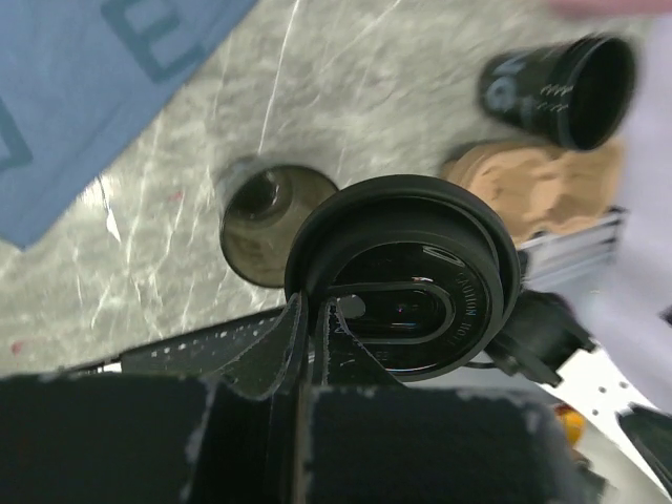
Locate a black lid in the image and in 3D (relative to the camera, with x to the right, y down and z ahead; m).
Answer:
(420, 264), at (0.029, 0.003, 0.139)

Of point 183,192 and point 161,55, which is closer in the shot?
point 161,55

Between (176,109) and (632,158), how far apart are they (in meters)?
0.60

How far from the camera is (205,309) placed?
37.9cm

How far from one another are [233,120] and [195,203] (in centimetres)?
7.3

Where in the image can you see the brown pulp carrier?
(525, 179)

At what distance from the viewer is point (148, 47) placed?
0.899 feet

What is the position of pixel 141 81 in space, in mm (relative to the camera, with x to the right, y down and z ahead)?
(-133, -119, 280)

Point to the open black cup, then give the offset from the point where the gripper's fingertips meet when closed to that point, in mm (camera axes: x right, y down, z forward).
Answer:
(275, 221), offset (-46, -47, 214)

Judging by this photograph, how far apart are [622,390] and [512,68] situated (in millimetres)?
307

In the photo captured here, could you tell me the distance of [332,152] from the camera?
0.37 m

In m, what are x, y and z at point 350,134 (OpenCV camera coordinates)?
(0.014, -0.107, 0.368)

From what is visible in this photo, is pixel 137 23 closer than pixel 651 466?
Yes

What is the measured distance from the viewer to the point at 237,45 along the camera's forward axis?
0.984ft

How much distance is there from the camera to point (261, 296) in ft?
1.31

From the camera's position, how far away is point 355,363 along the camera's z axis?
85mm

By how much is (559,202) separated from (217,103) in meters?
0.39

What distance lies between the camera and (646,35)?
47.9 centimetres

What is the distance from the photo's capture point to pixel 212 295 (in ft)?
1.24
